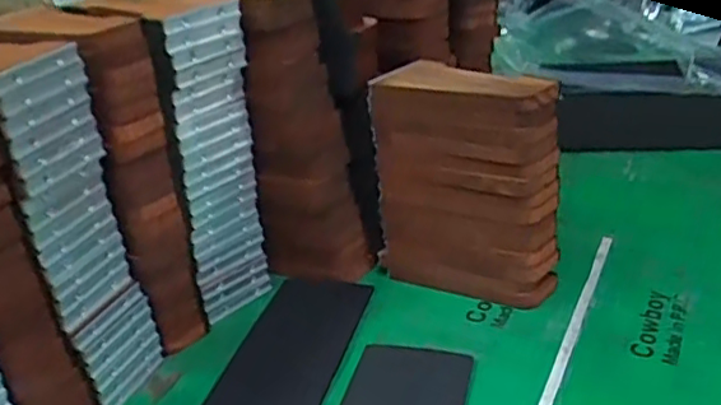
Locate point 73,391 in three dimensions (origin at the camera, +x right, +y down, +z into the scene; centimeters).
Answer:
(-23.2, 15.3, 57.8)

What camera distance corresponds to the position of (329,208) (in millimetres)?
728

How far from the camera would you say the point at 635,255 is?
777 mm

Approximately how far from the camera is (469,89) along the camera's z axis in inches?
24.28

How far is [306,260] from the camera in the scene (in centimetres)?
76.4

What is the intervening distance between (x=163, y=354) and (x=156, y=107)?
23.1 cm

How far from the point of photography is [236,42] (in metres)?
0.635

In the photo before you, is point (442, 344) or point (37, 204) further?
point (442, 344)

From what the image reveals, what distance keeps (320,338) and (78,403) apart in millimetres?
214

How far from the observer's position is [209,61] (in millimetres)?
618

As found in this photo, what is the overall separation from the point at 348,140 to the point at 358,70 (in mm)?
70

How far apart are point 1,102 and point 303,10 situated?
10.75 inches

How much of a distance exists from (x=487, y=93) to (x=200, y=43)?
24.8 cm

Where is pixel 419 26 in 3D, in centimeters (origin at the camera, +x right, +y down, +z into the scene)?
(6.1, -18.2, 73.8)

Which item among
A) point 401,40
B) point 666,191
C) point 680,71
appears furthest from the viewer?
point 680,71

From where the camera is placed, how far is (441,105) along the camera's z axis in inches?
24.61

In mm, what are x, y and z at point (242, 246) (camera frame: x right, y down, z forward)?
(-117, 43, 708)

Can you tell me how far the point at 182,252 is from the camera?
0.662 m

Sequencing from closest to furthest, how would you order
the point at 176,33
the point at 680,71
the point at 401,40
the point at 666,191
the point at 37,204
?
1. the point at 37,204
2. the point at 176,33
3. the point at 401,40
4. the point at 666,191
5. the point at 680,71

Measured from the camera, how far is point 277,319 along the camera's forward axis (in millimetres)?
684

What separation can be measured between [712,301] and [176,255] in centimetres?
51.1

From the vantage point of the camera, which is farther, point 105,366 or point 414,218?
point 414,218

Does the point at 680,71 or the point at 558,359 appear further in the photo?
the point at 680,71
